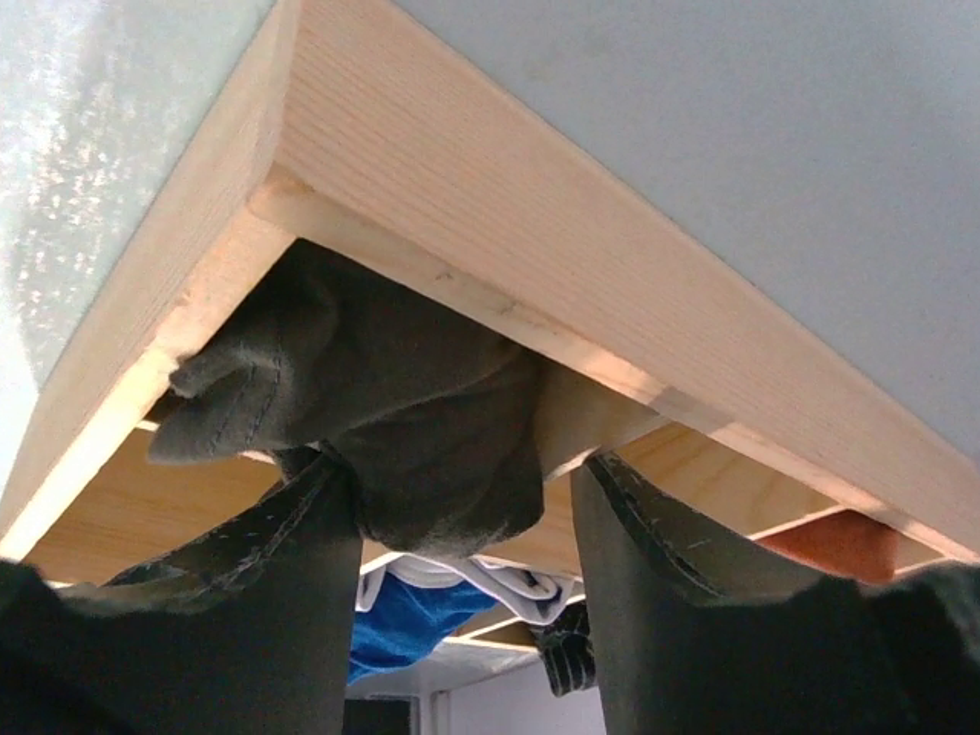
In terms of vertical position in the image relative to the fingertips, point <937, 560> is further down.
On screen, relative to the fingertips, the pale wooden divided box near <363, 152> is higher.
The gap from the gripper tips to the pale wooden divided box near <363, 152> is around 3.4 in.
